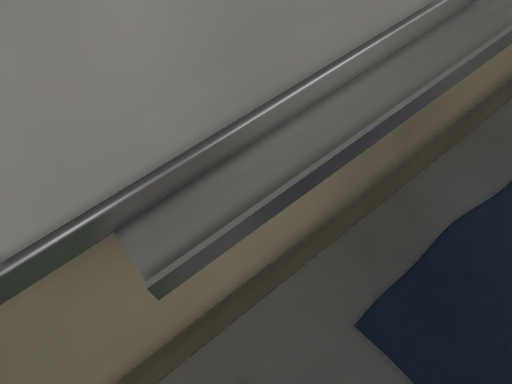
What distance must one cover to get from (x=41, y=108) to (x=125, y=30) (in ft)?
0.129

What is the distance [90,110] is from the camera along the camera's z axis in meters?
0.138

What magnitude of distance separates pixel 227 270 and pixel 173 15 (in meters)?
0.277

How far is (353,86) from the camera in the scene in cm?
23.2

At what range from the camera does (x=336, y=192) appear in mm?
422

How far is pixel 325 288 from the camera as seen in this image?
0.410 meters

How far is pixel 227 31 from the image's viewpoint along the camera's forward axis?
0.504 ft

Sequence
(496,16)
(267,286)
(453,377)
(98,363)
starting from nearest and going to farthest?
(496,16)
(98,363)
(453,377)
(267,286)

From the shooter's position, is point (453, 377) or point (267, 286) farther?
point (267, 286)

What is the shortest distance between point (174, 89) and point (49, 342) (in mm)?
203

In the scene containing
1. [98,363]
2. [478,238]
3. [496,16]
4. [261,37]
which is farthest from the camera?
[478,238]

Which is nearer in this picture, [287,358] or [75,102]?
[75,102]

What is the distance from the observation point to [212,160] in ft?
0.655

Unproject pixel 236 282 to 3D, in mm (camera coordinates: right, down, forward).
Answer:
(-22, 102, 412)

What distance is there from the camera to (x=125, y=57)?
5.21 inches

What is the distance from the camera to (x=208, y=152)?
7.58 inches

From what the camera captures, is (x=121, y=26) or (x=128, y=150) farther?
(x=128, y=150)

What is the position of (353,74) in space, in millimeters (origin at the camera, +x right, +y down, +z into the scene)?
(62, -75, 233)

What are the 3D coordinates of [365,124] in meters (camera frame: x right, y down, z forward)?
(0.064, -0.040, 0.215)

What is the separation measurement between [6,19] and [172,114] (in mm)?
72

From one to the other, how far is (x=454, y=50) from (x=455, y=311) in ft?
0.904

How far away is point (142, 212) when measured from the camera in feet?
0.626

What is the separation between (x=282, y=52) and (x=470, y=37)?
0.154m
